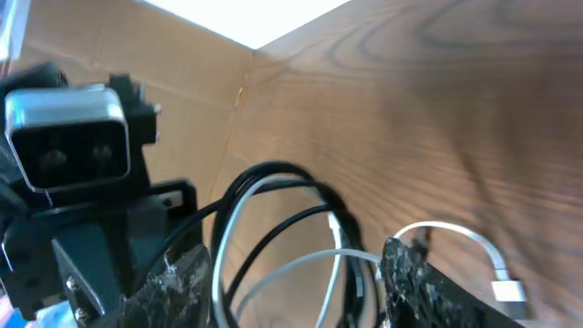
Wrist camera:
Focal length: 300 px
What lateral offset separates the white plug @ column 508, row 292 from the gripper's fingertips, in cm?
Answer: 16.2 centimetres right to line up with the white plug @ column 508, row 292.
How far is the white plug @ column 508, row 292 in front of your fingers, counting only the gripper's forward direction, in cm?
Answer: Around 8.6 centimetres forward.
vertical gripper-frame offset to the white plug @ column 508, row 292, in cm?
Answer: Looks like 10.5 centimetres down.
